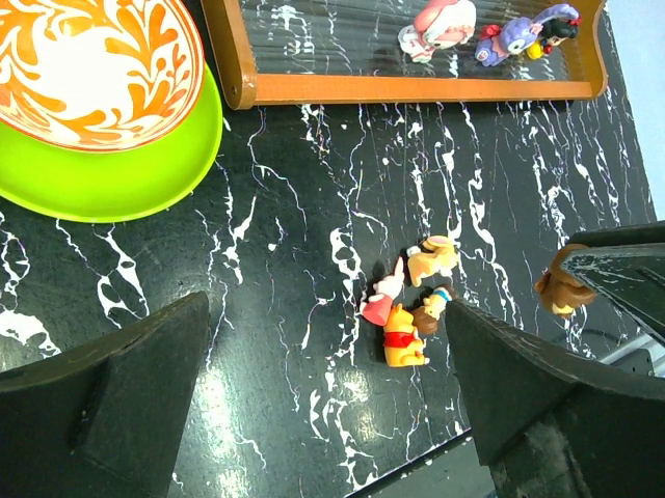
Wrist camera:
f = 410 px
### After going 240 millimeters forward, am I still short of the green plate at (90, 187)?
No.

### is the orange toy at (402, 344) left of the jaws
No.

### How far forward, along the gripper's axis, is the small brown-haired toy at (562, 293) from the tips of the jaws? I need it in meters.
Approx. 0.056 meters.

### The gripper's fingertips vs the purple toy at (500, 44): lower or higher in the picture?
Lower.

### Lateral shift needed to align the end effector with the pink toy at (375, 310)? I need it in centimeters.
Right by 3.4 centimeters.

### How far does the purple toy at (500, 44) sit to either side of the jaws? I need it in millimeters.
Right by 163 millimeters.

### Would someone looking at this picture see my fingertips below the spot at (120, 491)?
No.

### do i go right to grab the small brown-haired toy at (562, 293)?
Yes.

